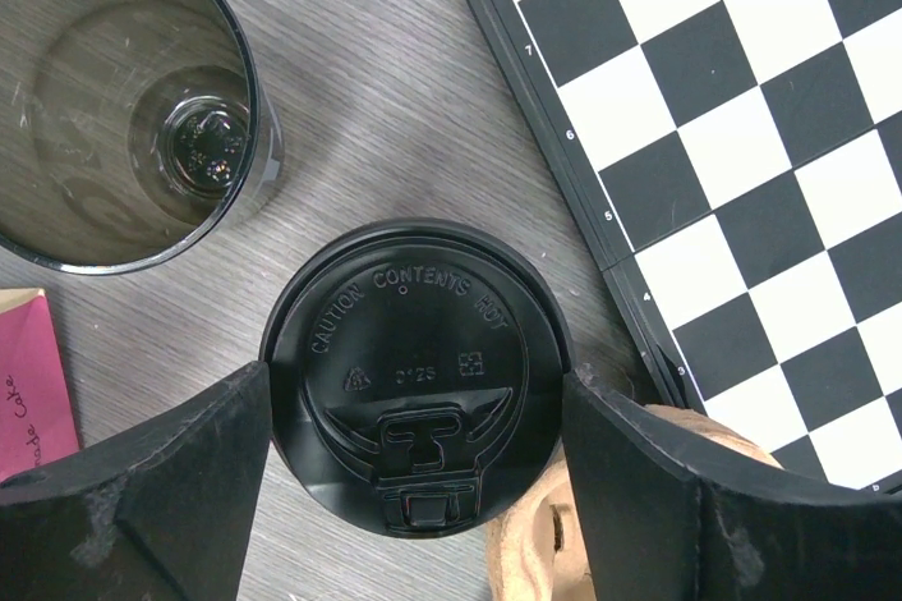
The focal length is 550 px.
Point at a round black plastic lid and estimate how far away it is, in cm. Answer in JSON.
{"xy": [410, 339], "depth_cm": 14.0}
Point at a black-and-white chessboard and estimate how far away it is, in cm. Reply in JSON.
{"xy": [787, 192], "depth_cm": 22.2}
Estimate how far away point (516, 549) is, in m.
0.184
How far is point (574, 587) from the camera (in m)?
0.226
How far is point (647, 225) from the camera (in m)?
0.222
